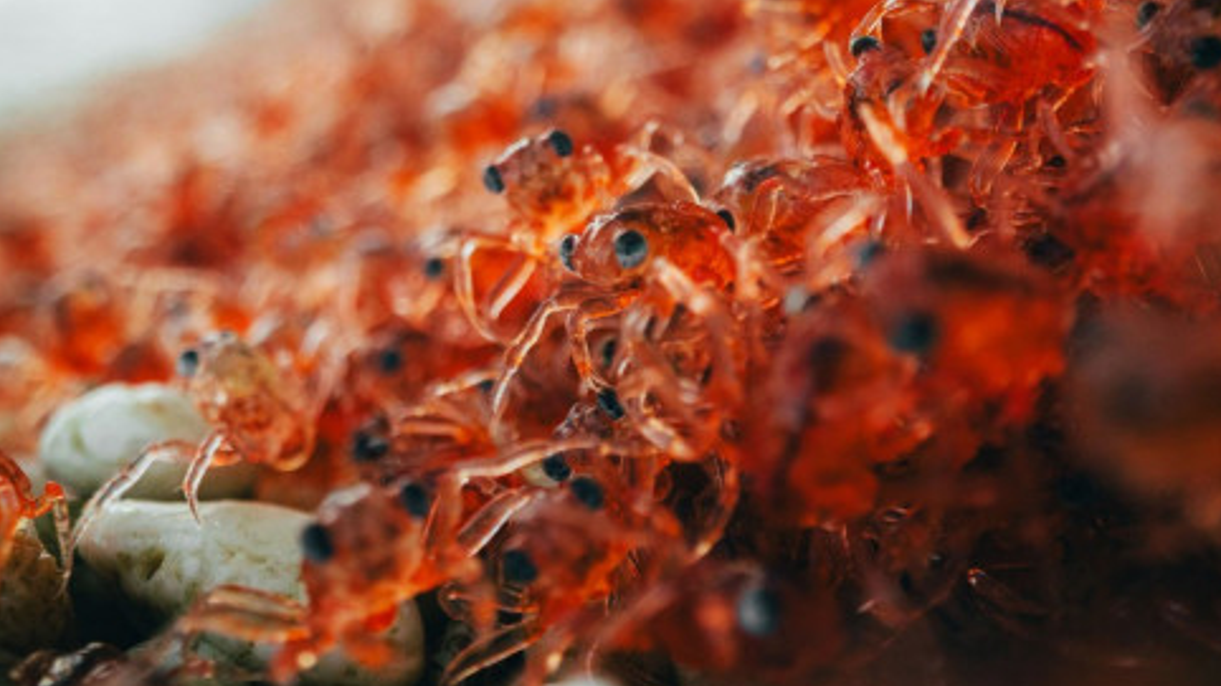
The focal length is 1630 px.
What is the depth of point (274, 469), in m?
0.068
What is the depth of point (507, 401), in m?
0.061
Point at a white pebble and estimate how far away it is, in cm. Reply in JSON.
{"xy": [244, 560], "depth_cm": 5.9}
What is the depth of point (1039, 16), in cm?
5.7
